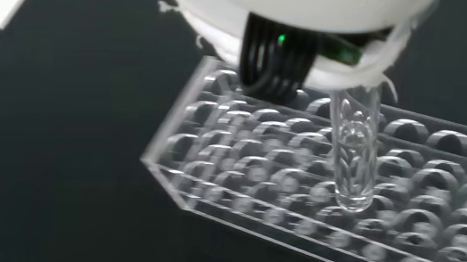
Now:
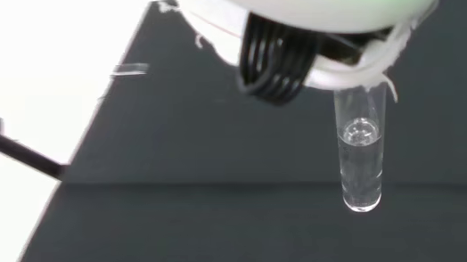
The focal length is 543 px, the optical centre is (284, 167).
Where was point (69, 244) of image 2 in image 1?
out of view
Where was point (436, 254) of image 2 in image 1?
[441, 41]
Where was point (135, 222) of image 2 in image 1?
out of view
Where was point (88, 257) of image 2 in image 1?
[87, 5]
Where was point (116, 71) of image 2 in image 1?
out of view
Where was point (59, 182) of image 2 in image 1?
out of view
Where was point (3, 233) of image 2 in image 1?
out of view
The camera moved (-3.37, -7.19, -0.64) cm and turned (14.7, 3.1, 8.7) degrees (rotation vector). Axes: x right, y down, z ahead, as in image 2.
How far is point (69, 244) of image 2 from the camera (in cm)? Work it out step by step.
In image 1: out of view, so can't triangulate
Depth ~ 52.5 cm
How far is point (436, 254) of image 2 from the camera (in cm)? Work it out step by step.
In image 1: (441, 41)
Lens distortion: small
Without the rotation = (441, 41) rotated by (-14.7, -3.1, -8.7) degrees = (396, 164)
Disparity in y = 164 - 254 = -90 px
Pixels from centre = 164 - 167 = -3 px
Depth = (focal length * move down - pixels from centre * move ahead) / disparity = (543 * (-7.19) - (-3) * (-0.64)) / (-90) = (-3904.17 - 1.92) / (-90) = -3906.09 / (-90) = 43.4 cm
